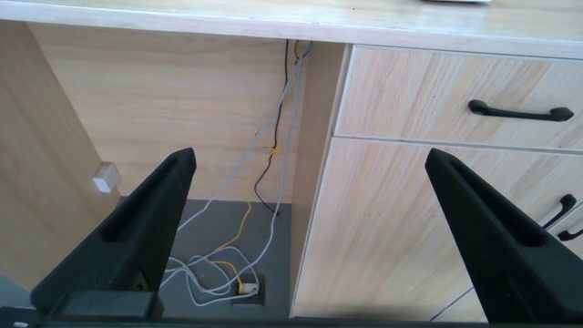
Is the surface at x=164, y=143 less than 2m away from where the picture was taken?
Yes
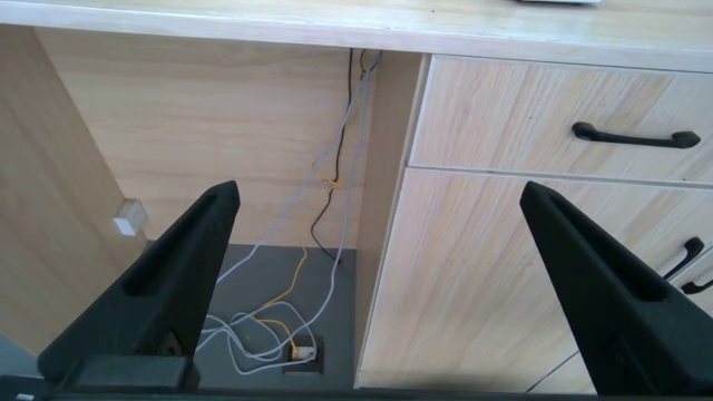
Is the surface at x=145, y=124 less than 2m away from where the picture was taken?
Yes
